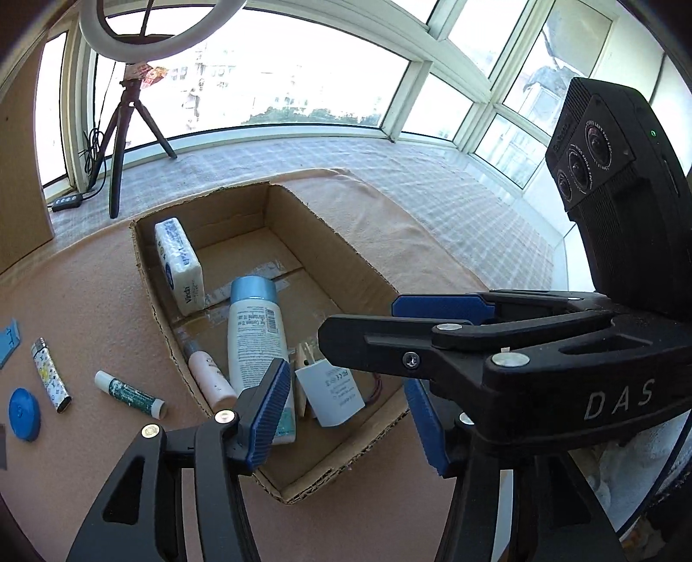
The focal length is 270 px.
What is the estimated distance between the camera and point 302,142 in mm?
560

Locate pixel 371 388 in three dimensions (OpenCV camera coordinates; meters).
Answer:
(0.021, 0.084, 0.226)

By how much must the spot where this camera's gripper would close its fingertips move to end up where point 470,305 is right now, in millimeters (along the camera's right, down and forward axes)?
(67, -29, 3)

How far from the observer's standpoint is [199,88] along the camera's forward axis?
344mm

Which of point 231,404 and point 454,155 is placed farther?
point 454,155

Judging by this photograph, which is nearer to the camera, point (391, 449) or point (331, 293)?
point (391, 449)

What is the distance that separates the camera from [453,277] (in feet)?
1.263

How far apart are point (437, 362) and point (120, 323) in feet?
0.868

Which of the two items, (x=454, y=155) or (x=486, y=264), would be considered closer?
(x=486, y=264)

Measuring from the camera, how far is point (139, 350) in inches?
6.98

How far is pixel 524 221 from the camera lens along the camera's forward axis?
814mm

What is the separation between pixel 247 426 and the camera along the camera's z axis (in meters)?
0.071

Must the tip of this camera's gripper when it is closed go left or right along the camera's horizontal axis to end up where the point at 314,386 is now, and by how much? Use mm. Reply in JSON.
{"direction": "left", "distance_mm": 20}

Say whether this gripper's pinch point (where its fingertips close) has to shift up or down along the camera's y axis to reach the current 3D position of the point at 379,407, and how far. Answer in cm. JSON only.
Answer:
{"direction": "down", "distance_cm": 6.4}

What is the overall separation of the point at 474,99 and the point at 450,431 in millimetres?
1508

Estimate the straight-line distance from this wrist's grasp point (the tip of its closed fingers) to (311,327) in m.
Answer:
0.124

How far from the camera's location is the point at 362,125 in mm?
744

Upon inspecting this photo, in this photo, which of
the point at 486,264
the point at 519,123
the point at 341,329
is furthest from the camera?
the point at 519,123

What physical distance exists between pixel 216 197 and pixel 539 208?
154.1 cm

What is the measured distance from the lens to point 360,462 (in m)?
0.186

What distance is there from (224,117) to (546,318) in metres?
0.631

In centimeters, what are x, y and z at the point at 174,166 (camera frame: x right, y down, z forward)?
(-30.8, -22.8, 35.8)

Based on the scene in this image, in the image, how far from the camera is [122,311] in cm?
18.9

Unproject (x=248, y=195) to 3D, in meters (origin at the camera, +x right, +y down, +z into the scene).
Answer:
(-0.110, -0.111, 0.267)

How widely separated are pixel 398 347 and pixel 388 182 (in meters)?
0.544

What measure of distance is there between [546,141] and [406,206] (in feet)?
4.132

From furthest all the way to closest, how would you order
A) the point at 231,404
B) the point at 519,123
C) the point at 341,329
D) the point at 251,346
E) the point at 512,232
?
1. the point at 519,123
2. the point at 512,232
3. the point at 251,346
4. the point at 231,404
5. the point at 341,329
